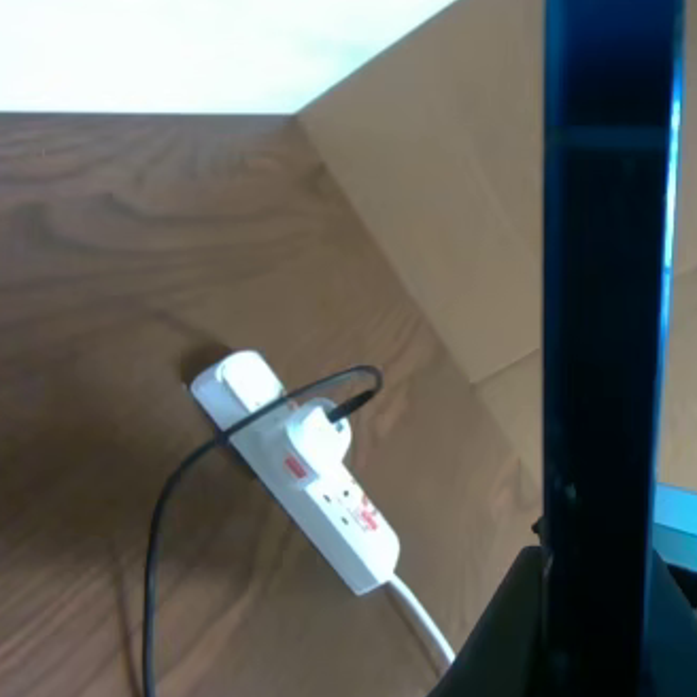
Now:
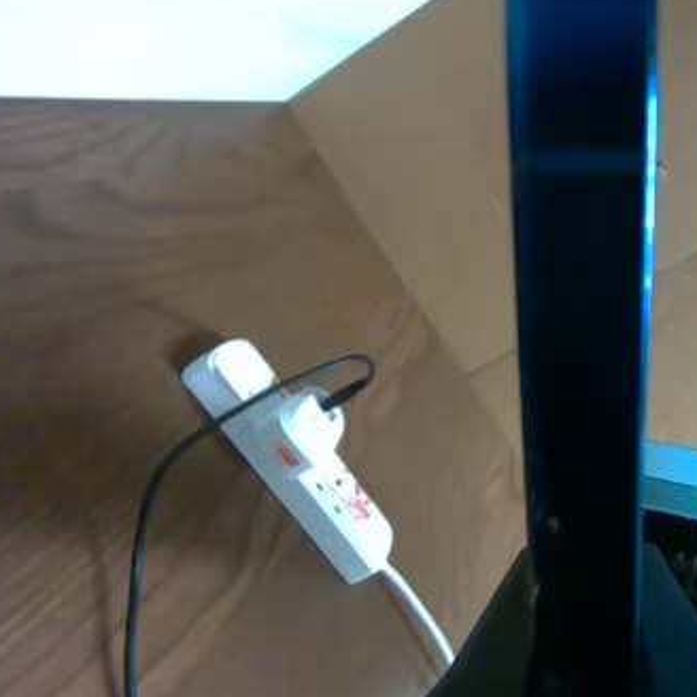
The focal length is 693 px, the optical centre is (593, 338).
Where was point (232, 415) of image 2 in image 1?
[240, 427]
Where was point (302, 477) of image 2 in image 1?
[309, 488]
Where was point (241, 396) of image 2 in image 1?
[249, 408]
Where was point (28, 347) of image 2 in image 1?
[39, 359]
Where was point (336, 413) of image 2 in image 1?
[344, 424]
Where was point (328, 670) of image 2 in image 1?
[335, 682]
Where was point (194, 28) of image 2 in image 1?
[204, 43]
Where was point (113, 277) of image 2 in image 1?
[123, 289]
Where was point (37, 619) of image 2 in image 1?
[46, 631]
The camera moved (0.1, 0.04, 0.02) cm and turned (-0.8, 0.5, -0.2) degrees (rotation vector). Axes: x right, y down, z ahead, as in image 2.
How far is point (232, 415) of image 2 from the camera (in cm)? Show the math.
In image 1: (240, 427)
Lens distortion: small
Without the rotation = (240, 427) rotated by (0.8, -0.5, 0.2) degrees = (233, 416)
Shift in x = 233 − 232 = 1 px, too small to triangulate
Depth by eye ≈ 48.2 cm
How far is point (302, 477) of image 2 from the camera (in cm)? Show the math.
In image 1: (309, 488)
Lens distortion: small
Without the rotation = (309, 488) rotated by (0.8, -0.5, 0.2) degrees = (302, 477)
Shift in x = 302 − 302 = 0 px, too small to triangulate
Depth by eye ≈ 50.1 cm
